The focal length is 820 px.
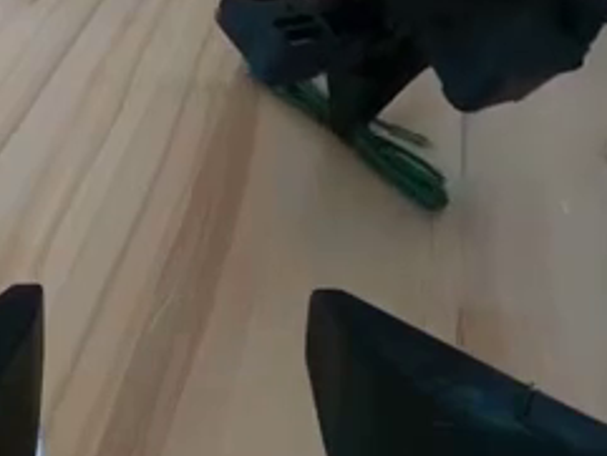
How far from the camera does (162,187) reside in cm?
44.1

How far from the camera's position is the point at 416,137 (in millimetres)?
497

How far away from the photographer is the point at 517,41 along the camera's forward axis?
12.68 inches

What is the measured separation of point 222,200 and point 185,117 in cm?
7.8

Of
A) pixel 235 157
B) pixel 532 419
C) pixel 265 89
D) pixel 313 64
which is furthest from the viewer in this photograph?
pixel 265 89

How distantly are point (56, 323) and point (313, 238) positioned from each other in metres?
0.137

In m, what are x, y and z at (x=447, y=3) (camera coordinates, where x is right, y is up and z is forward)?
(0.050, 0.082, 0.313)

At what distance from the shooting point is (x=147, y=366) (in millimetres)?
354

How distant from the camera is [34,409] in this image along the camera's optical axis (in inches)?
3.59

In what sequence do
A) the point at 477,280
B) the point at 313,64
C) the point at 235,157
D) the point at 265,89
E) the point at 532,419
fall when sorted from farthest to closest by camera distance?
the point at 265,89
the point at 235,157
the point at 477,280
the point at 313,64
the point at 532,419

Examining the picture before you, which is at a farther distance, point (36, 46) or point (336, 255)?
point (36, 46)

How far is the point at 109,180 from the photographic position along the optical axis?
0.443 m

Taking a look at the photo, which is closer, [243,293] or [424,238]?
[243,293]

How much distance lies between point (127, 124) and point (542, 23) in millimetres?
252

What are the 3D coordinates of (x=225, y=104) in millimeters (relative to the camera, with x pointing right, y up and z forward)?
(-49, 76, 505)

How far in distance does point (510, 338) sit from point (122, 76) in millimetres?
282

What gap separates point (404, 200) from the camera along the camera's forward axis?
0.454 meters

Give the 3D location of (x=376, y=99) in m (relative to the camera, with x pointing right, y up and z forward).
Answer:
(0.036, 0.069, 0.451)

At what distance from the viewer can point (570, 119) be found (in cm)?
52.4

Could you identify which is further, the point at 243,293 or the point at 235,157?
the point at 235,157

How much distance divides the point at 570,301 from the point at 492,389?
346 millimetres

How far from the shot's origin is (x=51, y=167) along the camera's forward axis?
44.5cm

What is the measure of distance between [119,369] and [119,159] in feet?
0.484
